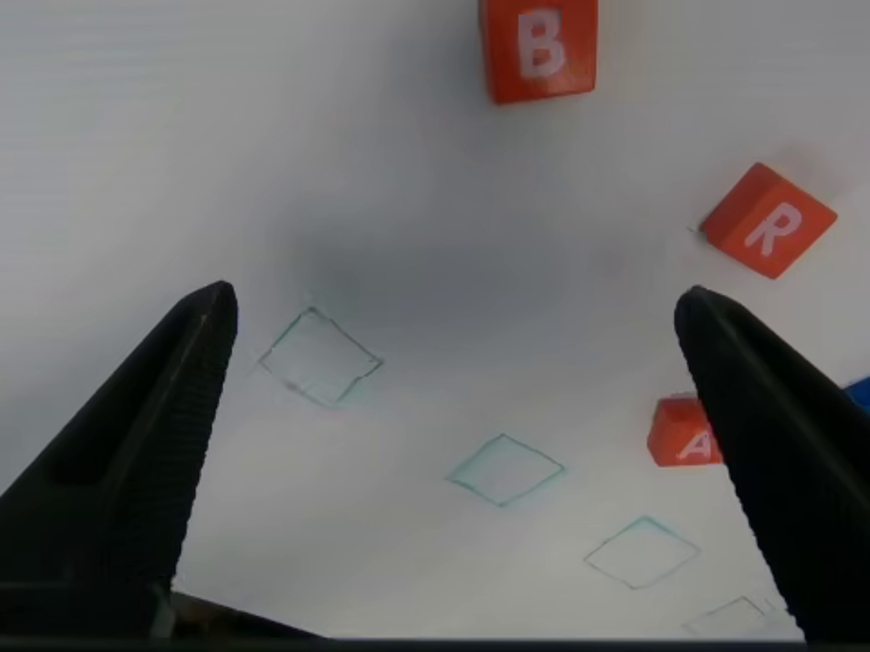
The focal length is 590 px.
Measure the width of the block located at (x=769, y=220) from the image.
3.3 centimetres
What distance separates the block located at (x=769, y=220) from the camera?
19.4 centimetres
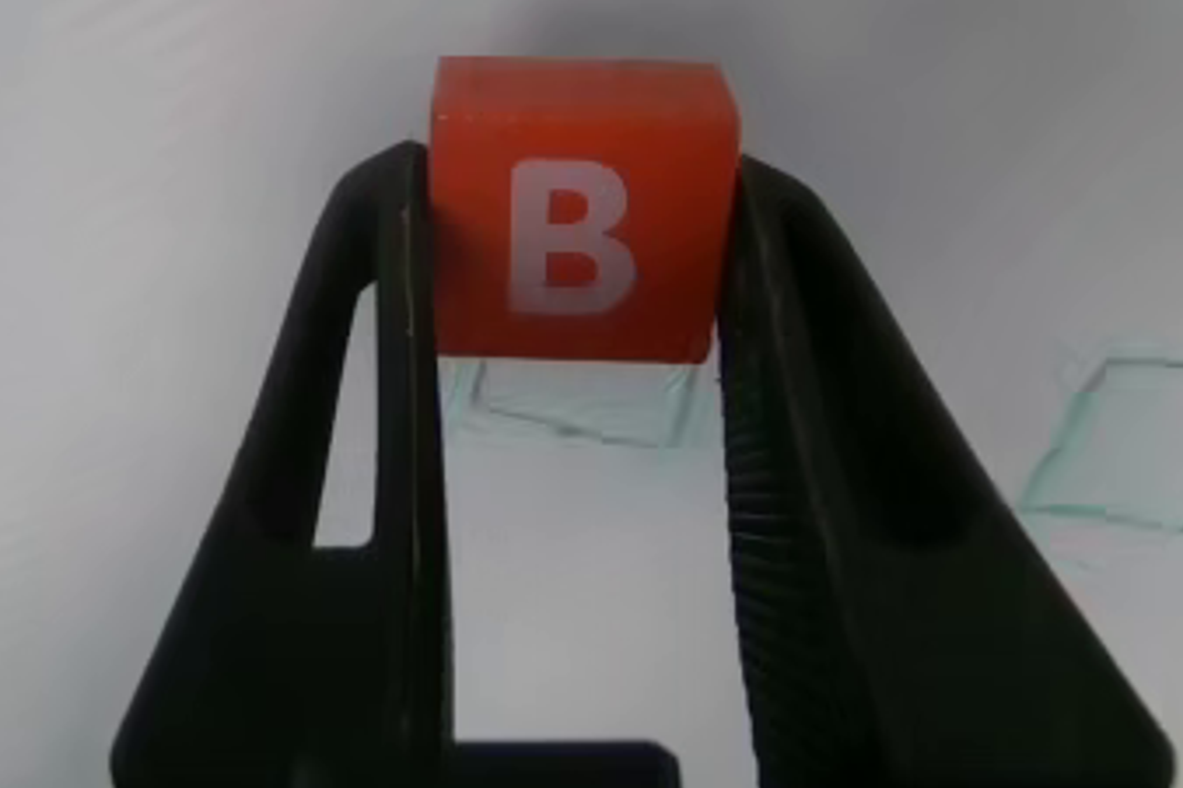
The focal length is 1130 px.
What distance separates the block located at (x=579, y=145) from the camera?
10.9 centimetres
